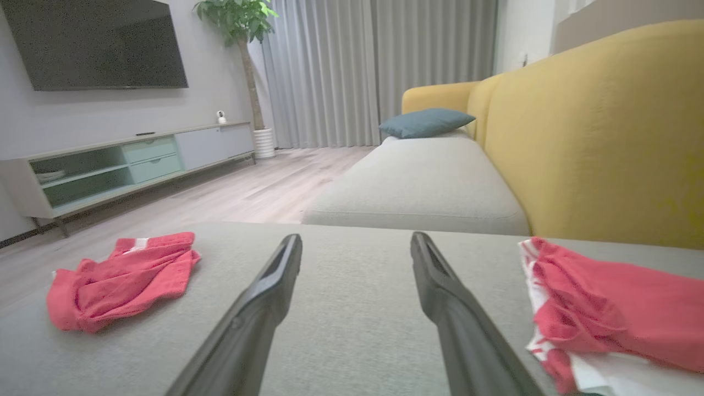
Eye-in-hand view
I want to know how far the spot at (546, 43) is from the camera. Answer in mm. About 1443 millimeters from the camera.
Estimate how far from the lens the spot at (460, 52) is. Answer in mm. Maybe 3137 millimeters.
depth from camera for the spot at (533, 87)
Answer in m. Close to 0.692 meters.
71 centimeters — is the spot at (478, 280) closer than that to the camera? Yes.
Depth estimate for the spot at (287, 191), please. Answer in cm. Looks like 209.6 centimeters.
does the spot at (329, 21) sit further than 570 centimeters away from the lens No.
